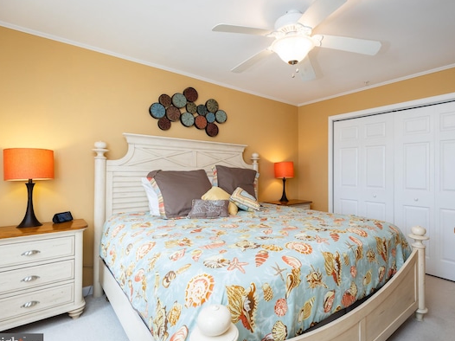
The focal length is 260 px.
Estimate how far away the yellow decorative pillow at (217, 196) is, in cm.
250.4
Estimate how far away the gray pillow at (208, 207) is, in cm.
230.9
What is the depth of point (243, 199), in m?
2.688
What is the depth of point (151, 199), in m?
2.447
